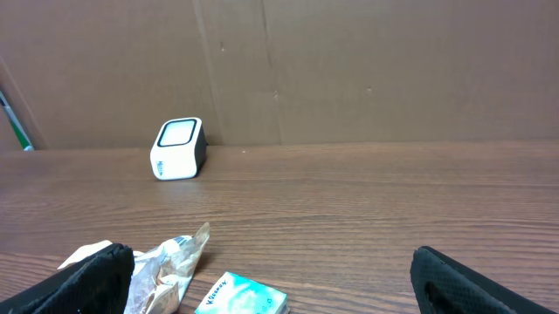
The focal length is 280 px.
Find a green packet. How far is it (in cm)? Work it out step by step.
Position in the image: (238, 296)
Edges: (208, 293), (284, 293)
Span in pixels = 284 − 208 = 76 px
Real span ≈ 7.5 cm
Depth = focal length × real span ÷ span in pixels = 280 × 7.5 ÷ 76 = 27.6 cm
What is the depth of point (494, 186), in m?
0.412
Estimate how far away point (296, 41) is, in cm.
55.1
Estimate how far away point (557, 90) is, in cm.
48.2
